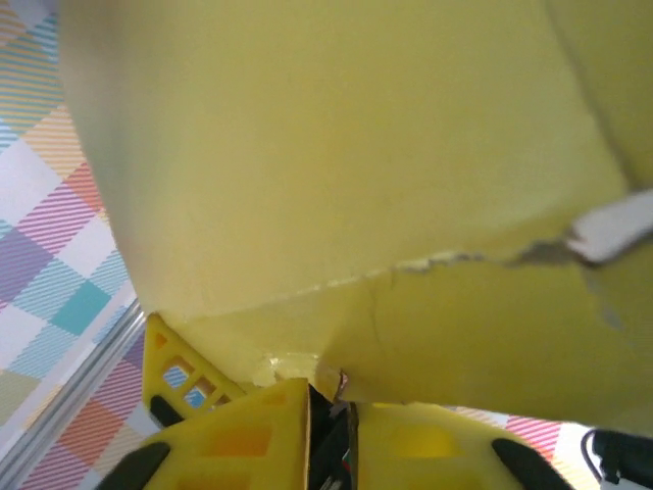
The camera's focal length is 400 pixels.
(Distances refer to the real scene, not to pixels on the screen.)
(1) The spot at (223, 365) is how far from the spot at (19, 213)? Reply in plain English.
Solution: The spot at (19, 213) and the spot at (223, 365) sit about 545 mm from each other.
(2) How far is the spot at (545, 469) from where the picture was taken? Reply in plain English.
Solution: Relative to the camera, the spot at (545, 469) sits at a depth of 55 mm.
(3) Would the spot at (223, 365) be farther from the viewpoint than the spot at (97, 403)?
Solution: No
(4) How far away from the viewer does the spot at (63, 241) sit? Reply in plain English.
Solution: The spot at (63, 241) lies at roughly 608 mm from the camera.
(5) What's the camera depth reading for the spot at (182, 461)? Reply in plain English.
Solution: In this image, the depth of the spot at (182, 461) is roughly 58 mm.
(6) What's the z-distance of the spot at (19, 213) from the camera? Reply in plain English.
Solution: Looking through the camera, the spot at (19, 213) is about 529 mm away.
